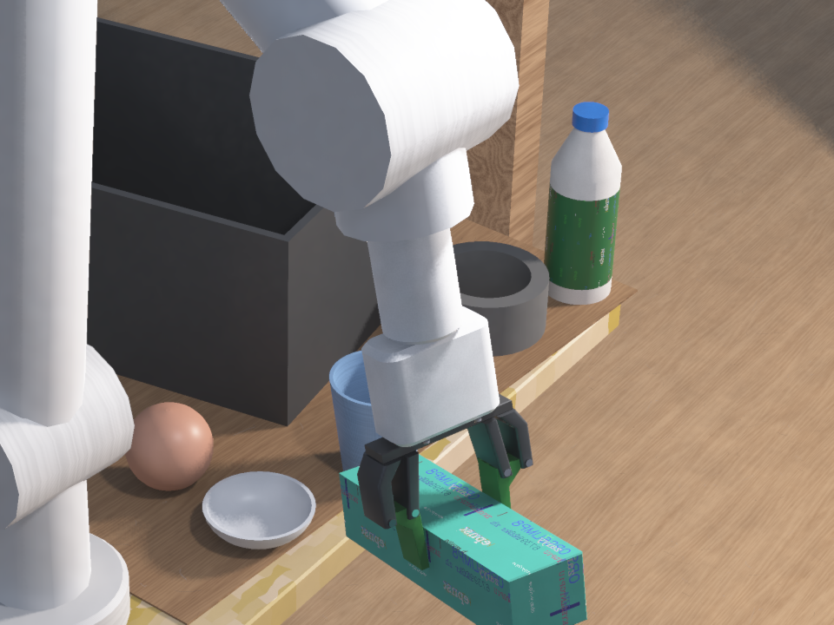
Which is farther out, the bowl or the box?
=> The bowl.
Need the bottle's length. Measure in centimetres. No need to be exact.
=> 18 cm.
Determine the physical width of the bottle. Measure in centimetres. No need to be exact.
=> 6 cm.
